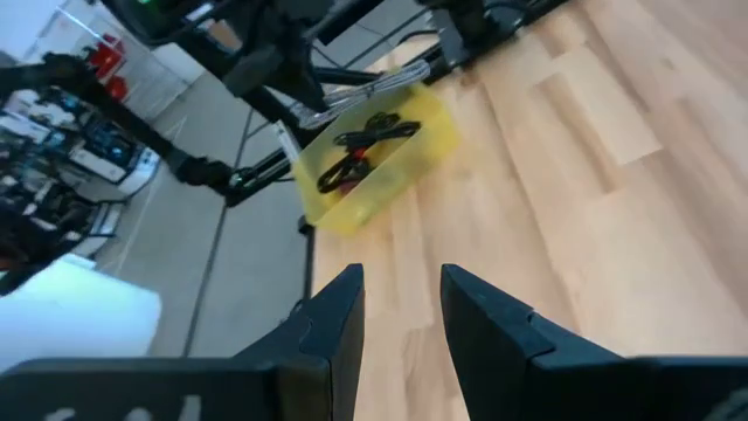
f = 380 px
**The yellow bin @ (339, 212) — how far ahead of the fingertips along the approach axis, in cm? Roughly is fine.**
42 centimeters from the fingertips.

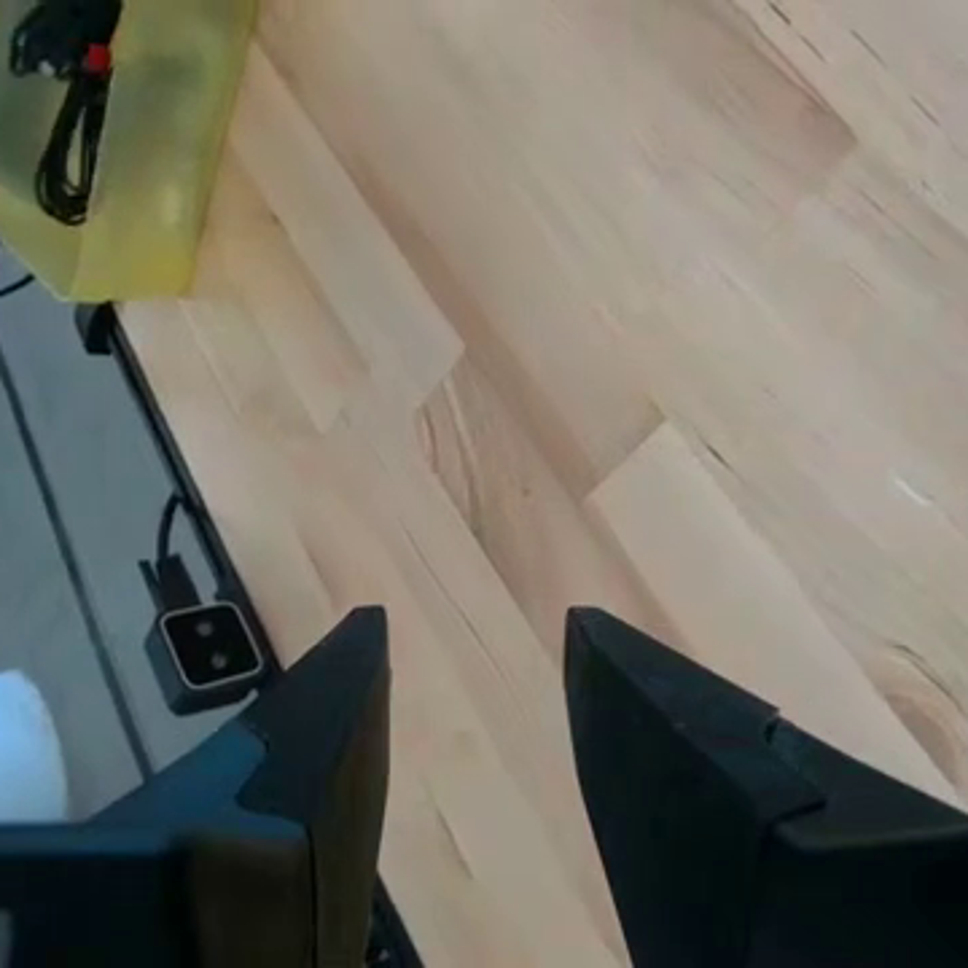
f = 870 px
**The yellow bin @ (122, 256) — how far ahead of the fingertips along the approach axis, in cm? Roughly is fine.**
37 centimeters from the fingertips.

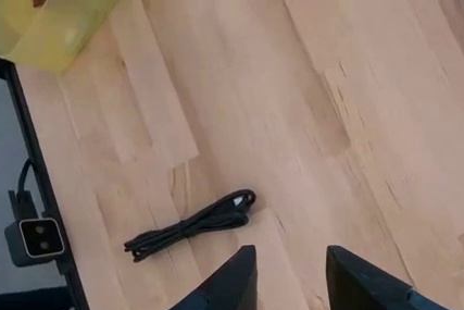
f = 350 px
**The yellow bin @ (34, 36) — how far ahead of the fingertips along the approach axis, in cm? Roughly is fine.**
30 centimeters from the fingertips.

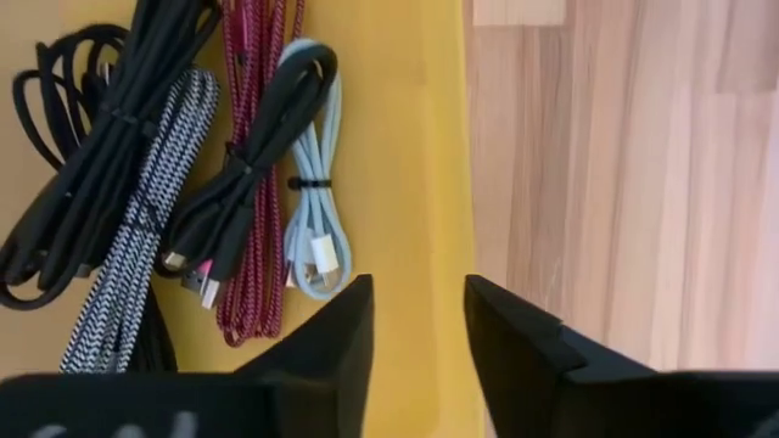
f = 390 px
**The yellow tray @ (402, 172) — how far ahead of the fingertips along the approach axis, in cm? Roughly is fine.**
9 centimeters from the fingertips.

